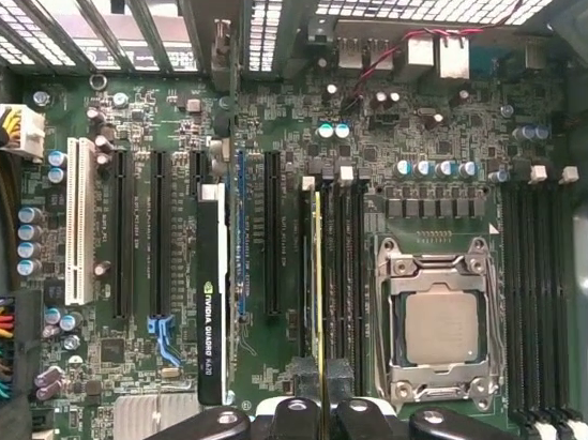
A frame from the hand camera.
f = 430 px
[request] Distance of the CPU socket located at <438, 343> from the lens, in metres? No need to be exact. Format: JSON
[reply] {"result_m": 0.24}
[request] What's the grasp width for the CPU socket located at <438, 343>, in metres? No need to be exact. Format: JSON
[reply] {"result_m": 0.08}
